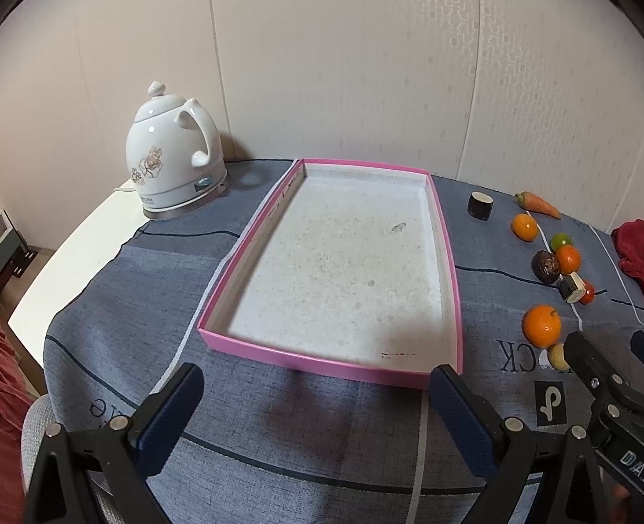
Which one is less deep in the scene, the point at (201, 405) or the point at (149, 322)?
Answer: point at (201, 405)
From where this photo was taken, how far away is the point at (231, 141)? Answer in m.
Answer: 0.438
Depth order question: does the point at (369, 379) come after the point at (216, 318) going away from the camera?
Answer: Nope.
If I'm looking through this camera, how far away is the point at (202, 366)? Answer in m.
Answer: 0.185
